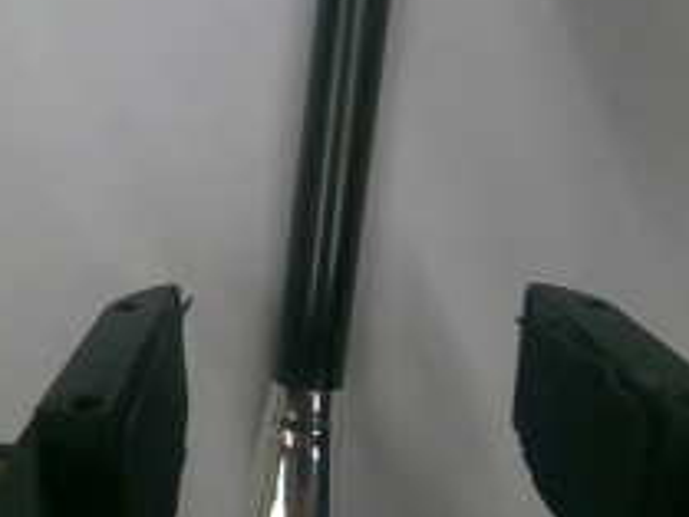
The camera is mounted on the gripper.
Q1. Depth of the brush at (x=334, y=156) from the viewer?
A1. 115 millimetres.

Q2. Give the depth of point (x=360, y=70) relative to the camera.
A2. 115 millimetres.

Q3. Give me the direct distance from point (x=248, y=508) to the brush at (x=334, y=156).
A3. 62 millimetres.

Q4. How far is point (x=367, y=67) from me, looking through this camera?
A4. 115 millimetres.

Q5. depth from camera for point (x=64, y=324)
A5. 123 millimetres.

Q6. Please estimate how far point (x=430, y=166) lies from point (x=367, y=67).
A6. 21 millimetres.

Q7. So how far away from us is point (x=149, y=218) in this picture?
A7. 123 millimetres.

